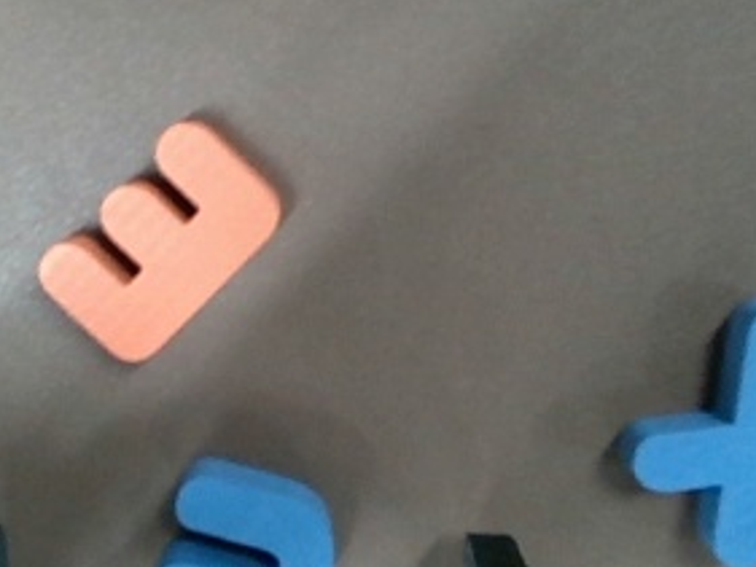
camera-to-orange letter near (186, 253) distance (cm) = 14.4
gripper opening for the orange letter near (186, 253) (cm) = 1.9
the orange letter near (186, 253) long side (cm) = 3.2
